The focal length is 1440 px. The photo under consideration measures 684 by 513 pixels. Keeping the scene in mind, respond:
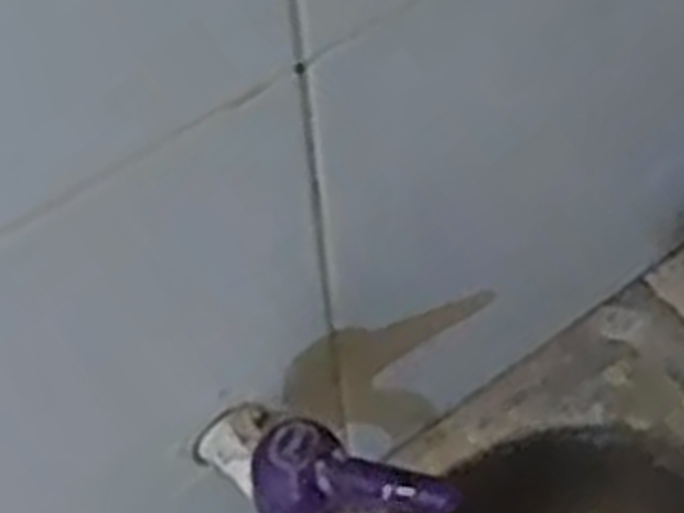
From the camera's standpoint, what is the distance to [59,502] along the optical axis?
683mm

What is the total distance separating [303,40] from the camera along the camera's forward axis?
45.6cm

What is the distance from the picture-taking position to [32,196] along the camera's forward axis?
1.990 feet

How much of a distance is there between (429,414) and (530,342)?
2.58 inches

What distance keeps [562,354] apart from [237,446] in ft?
0.707

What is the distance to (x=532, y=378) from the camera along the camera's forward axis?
0.732 metres

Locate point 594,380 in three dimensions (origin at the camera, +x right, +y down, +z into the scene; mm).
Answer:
(130, 64, 737)

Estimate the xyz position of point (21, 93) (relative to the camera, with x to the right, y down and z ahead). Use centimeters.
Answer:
(-13.3, -6.8, 60.3)

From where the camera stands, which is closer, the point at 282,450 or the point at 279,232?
the point at 282,450

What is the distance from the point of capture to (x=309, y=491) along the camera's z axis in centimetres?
52.3

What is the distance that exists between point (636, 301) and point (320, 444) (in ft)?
0.929

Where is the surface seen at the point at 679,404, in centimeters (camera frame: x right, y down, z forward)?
(17.0, 7.5, 72.1)

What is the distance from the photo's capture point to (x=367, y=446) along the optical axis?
690mm

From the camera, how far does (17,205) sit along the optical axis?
60.4 centimetres

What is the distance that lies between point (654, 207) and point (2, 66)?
33.5 centimetres

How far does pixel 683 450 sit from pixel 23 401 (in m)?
0.323

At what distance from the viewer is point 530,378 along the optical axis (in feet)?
2.400

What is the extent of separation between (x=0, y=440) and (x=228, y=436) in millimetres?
134

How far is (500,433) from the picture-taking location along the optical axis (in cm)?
72.6
